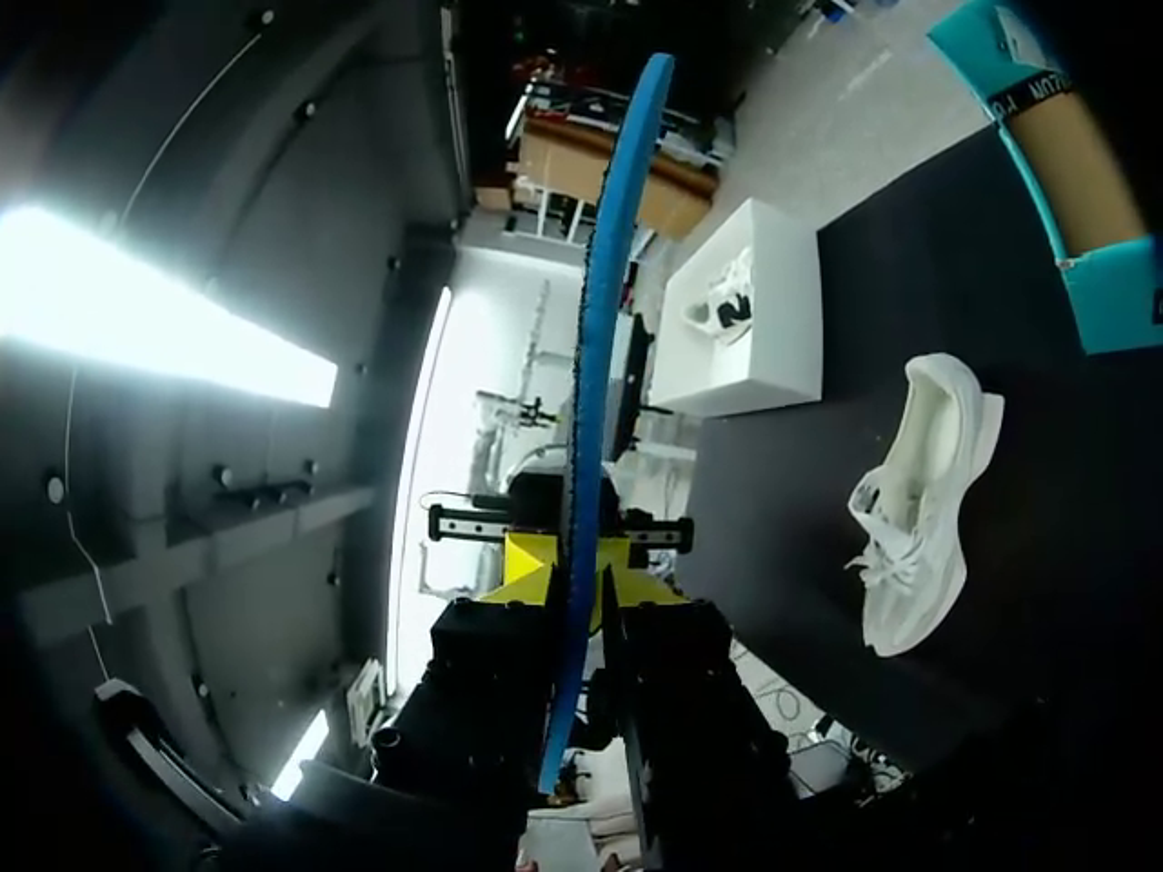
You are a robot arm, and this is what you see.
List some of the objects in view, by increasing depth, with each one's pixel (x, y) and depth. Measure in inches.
- white box: [778, 364]; 18.3 in
- white shoe: [724, 313]; 27.4 in

